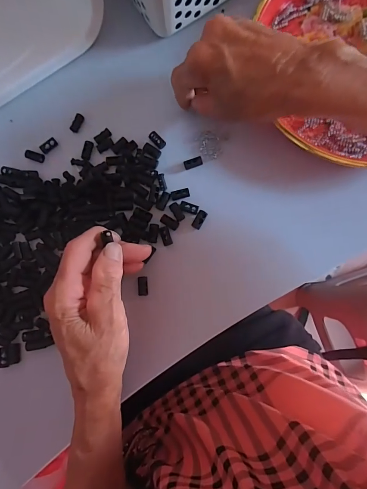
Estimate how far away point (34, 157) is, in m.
0.318
